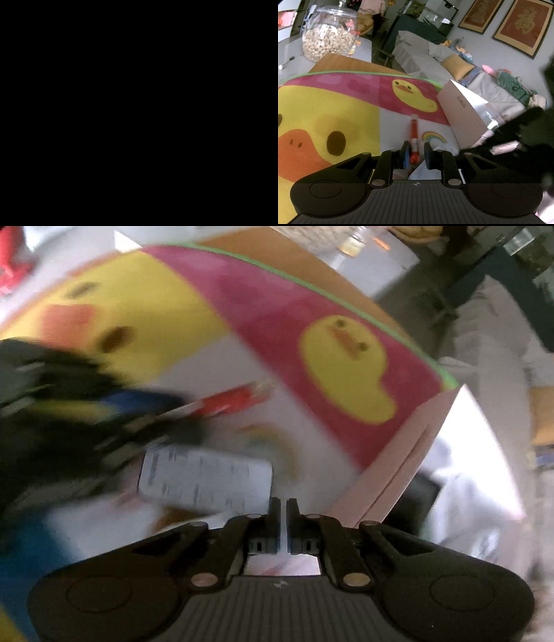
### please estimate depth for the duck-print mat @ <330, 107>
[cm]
14.4 cm

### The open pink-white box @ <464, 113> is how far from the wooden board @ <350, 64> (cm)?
29.6 cm

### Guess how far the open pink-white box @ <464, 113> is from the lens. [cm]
25.2 cm

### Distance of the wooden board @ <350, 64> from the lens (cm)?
28.2 cm

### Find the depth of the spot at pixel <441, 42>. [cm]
210.0 cm

